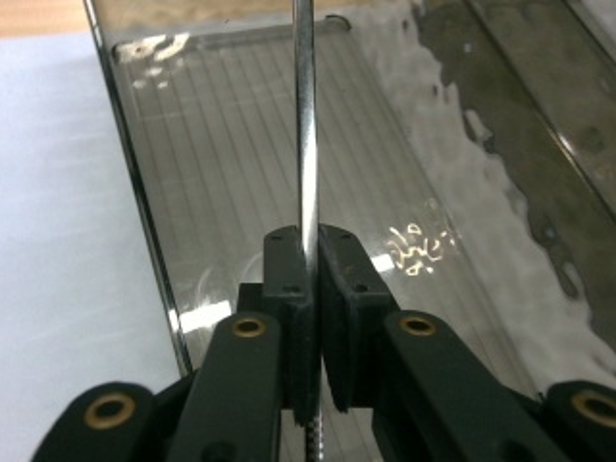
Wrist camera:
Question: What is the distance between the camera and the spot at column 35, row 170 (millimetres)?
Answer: 189 mm

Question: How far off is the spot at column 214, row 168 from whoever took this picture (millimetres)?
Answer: 210 mm

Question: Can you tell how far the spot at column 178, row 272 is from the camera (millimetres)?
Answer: 185 mm

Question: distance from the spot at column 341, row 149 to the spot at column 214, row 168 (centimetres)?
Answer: 7.0 cm

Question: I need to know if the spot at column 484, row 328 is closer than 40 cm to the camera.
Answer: yes

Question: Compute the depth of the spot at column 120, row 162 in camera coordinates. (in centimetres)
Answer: 20.1 cm

